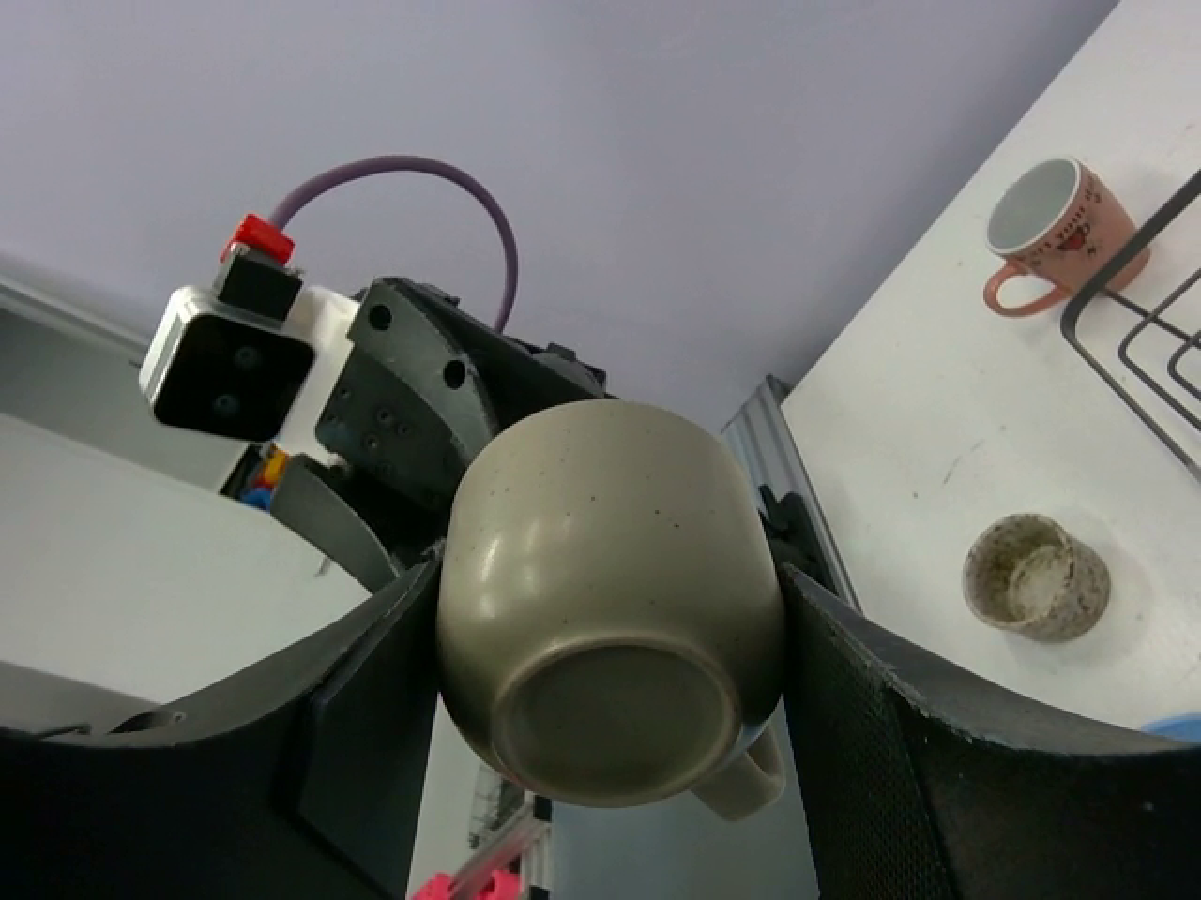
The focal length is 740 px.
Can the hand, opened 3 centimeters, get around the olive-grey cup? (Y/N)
N
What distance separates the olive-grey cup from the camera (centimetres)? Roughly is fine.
11 centimeters
